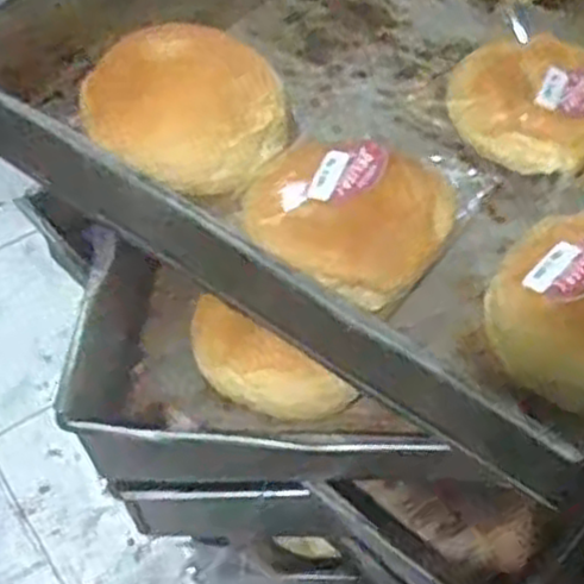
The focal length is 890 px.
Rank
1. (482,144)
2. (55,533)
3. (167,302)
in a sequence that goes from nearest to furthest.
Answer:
(482,144) < (167,302) < (55,533)

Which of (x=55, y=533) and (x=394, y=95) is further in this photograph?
(x=55, y=533)

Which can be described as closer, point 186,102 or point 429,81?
point 186,102

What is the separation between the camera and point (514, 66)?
0.456 metres

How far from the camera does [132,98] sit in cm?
48.6

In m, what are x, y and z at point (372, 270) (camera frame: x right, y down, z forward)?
(0.038, -0.010, 0.410)

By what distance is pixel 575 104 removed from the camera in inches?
17.83

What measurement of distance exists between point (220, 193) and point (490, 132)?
0.145 metres

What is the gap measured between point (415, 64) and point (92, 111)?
19.1 centimetres

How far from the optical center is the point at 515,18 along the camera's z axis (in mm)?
512

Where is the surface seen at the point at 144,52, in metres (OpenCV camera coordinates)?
(-0.073, -0.123, 0.493)

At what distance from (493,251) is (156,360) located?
0.642 feet

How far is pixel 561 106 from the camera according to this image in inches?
17.71

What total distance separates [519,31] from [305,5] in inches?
5.69

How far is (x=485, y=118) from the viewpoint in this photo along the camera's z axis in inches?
18.00

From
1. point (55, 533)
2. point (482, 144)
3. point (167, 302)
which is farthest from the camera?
point (55, 533)

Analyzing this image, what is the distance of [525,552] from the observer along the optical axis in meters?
0.469

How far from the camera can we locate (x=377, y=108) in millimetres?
525

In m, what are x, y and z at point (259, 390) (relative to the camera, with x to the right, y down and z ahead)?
(-0.015, 0.050, 0.455)

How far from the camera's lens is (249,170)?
0.489 m

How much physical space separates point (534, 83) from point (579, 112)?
28 mm

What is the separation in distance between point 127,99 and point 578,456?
0.985 feet
